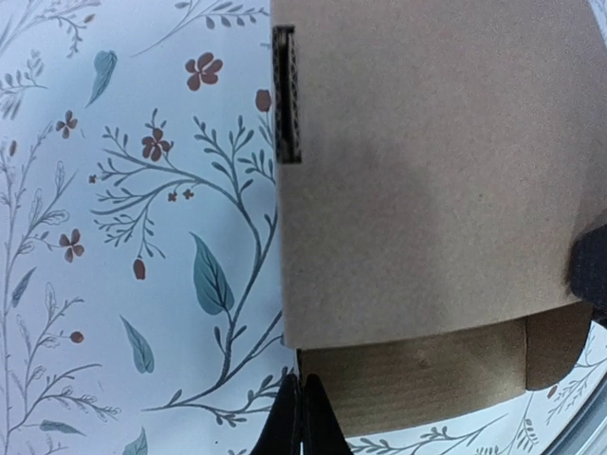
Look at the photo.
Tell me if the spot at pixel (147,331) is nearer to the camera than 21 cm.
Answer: yes
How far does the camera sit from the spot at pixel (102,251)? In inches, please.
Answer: 4.6 in
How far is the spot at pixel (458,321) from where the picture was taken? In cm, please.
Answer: 6.0 cm
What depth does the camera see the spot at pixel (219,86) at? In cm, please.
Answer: 11.9 cm
